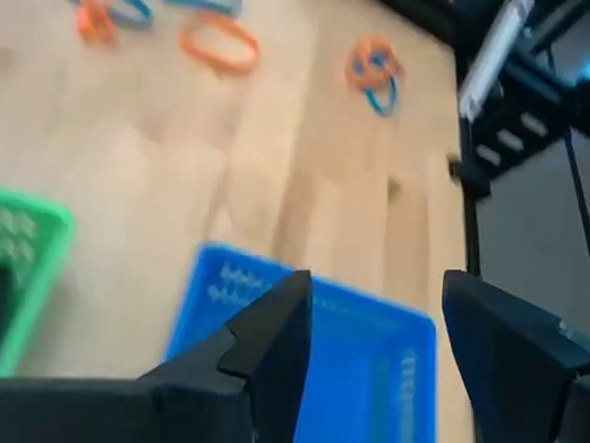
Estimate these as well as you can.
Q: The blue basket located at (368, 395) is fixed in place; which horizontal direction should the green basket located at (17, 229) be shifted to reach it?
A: Right
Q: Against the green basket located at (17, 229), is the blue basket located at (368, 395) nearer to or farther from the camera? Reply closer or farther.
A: Farther
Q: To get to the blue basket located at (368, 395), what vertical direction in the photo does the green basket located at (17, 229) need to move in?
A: Down
